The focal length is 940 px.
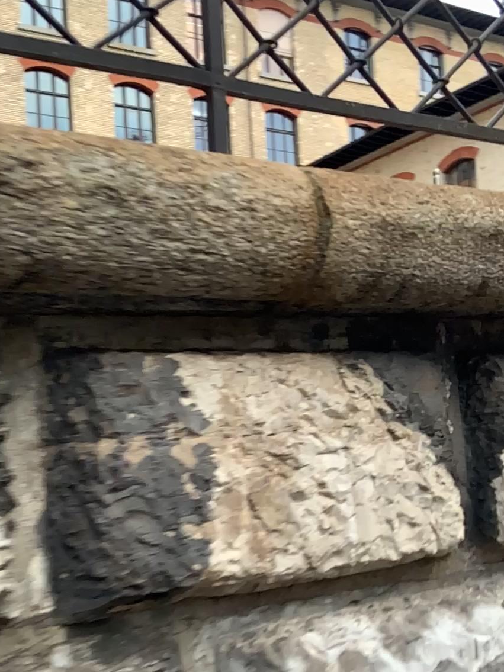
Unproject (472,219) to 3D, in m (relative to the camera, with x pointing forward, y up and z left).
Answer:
(1.38, 0.17, -0.32)

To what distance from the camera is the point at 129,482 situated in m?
1.20

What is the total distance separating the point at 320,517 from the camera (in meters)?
1.32

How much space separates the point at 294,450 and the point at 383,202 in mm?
369

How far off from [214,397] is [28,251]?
0.34 m

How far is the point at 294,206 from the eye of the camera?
124 cm

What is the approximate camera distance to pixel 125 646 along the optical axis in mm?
1219

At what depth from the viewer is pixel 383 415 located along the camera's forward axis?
143 cm

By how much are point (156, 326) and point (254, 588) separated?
0.39 m

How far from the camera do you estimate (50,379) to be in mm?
1207

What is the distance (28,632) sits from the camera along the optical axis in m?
1.18

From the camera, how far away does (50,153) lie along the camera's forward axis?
1.06 metres

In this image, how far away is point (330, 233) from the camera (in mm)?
1261

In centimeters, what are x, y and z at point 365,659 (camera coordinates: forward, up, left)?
(131, -46, -16)

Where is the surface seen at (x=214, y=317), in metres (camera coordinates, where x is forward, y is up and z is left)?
(1.37, 0.03, 0.05)
